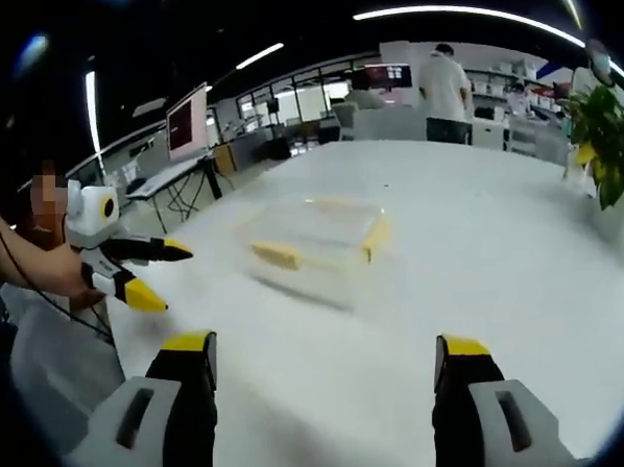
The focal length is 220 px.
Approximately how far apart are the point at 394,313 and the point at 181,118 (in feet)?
2.956

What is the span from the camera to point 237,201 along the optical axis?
1.987 ft

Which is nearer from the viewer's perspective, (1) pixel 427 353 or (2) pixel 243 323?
(1) pixel 427 353

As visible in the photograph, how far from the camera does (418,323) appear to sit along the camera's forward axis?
0.184 metres

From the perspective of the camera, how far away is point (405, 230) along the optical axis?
318 mm

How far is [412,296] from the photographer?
21.5cm

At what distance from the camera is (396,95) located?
107.01 inches

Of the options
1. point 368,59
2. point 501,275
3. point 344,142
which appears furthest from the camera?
point 368,59

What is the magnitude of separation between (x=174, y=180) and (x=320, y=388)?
623 millimetres

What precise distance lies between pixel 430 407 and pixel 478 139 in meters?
3.047

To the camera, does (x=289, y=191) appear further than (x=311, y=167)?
No

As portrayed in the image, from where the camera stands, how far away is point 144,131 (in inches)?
159.18

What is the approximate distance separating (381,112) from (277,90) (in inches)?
196.49

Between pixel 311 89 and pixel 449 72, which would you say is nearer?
pixel 449 72

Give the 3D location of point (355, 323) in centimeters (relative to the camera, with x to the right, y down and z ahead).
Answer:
(4.3, 9.0, 20.5)

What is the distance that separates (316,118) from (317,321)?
5762mm

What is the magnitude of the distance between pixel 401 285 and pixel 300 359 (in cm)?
13.7

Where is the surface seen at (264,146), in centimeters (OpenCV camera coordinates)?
(-116.1, -212.1, 500.5)

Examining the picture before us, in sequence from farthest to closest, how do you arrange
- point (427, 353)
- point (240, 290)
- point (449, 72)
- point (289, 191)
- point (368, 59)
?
point (368, 59) → point (449, 72) → point (289, 191) → point (240, 290) → point (427, 353)

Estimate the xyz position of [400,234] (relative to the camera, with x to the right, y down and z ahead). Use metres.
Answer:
(0.133, 0.000, 0.315)

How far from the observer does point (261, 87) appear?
15.920 feet

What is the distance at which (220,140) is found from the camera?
16.724 ft

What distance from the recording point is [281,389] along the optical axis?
0.158 m
